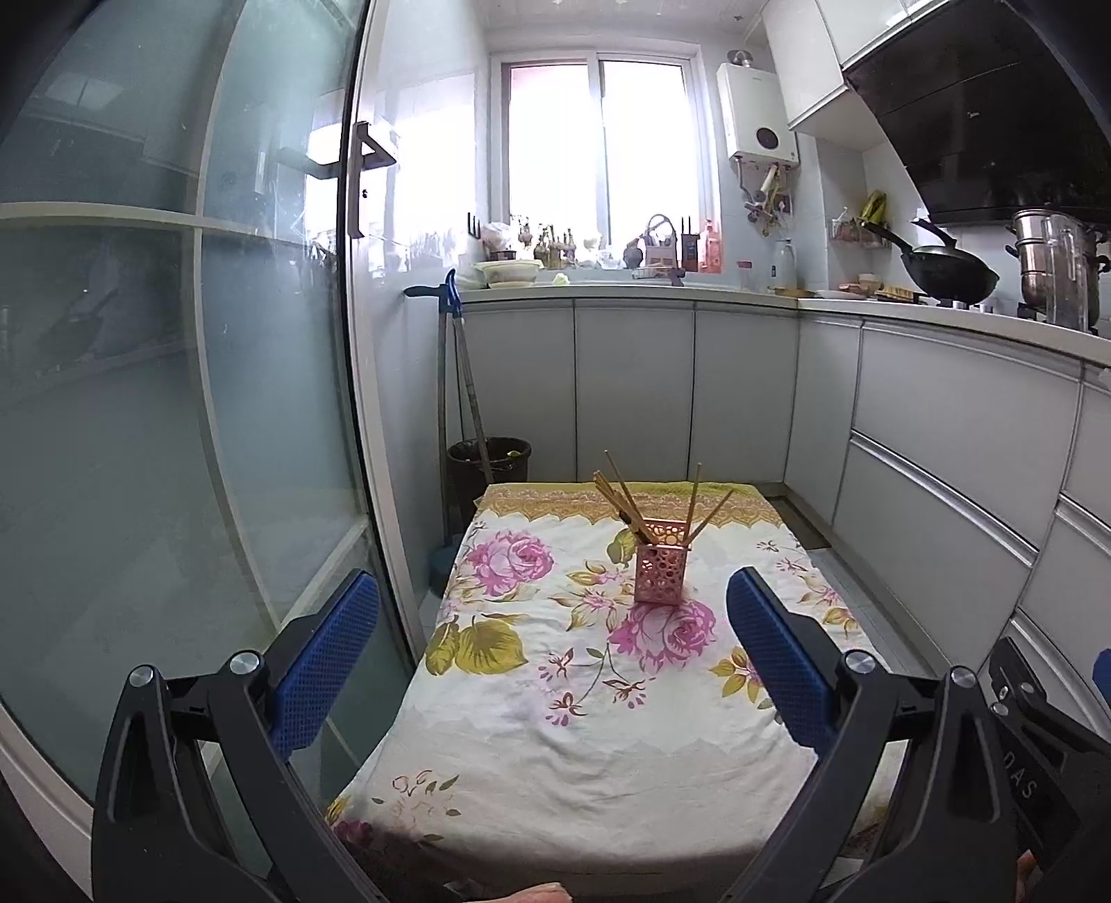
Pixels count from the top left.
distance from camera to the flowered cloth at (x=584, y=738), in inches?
From where the picture was taken, the flowered cloth at (x=584, y=738) is about 14 inches away.
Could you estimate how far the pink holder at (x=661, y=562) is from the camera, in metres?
The z-distance from the camera to the pink holder at (x=661, y=562) is 0.56 metres.
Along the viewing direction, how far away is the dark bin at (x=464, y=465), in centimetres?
The dark bin at (x=464, y=465) sits 121 centimetres from the camera.
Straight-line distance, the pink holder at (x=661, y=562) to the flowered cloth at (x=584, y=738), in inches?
The distance separating the pink holder at (x=661, y=562) and the flowered cloth at (x=584, y=738) is roughly 10 inches.
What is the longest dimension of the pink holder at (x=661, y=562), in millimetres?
Measured end to end, the pink holder at (x=661, y=562) is approximately 123 millimetres.
